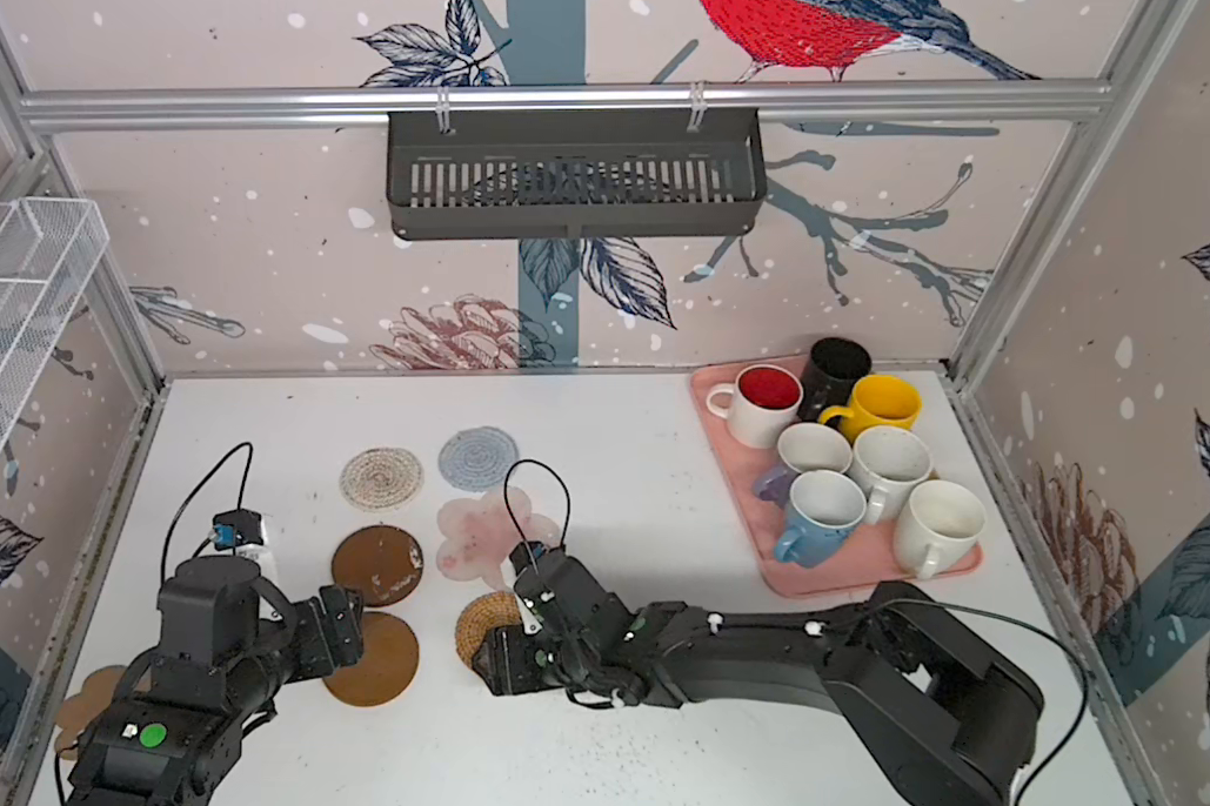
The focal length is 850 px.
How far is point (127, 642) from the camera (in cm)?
97.0
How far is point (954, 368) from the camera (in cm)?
125.6
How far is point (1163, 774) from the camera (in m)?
0.902
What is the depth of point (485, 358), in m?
1.264
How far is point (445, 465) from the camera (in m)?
1.122
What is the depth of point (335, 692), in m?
0.924
